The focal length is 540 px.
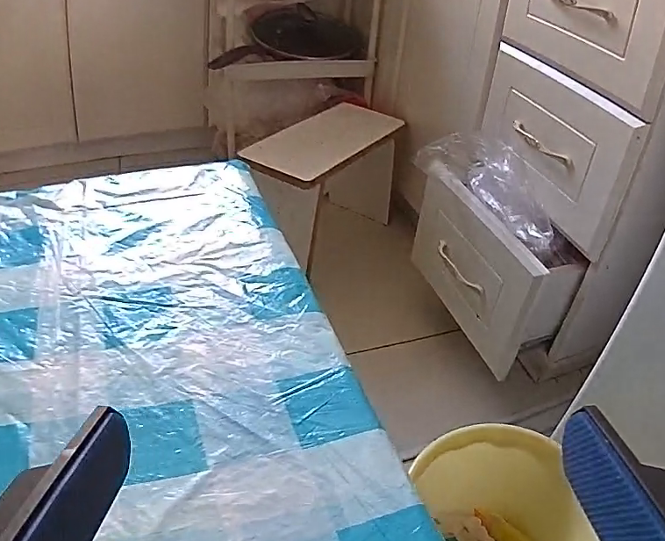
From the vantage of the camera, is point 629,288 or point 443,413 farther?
point 443,413

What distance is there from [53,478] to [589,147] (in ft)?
2.412

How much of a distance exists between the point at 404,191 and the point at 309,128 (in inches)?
10.97

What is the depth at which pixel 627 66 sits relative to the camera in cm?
57.2

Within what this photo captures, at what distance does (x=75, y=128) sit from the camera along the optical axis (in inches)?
50.68

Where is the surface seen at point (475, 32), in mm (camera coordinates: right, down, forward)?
(248, -413, 854)

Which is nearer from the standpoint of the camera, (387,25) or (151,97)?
(387,25)

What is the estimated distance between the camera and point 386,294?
3.498 ft

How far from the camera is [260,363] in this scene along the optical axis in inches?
13.95

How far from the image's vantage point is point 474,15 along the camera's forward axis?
2.775 feet

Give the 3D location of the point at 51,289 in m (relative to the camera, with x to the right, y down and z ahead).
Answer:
(-0.223, 0.016, 0.389)

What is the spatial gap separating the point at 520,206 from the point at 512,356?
0.224 meters

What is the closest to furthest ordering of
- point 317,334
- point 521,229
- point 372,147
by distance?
point 317,334
point 521,229
point 372,147

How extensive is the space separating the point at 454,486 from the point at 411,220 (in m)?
0.771

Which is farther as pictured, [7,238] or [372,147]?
[372,147]

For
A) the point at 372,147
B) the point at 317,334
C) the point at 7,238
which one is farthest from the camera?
the point at 372,147

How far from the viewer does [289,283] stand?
16.51 inches

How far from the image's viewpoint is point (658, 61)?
52.6cm

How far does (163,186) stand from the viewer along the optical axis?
518 millimetres

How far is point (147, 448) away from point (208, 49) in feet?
3.952

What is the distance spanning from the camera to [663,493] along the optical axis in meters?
0.079

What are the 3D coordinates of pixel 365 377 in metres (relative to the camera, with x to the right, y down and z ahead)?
(0.055, 0.181, 0.906)

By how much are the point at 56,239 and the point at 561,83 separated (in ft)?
2.192
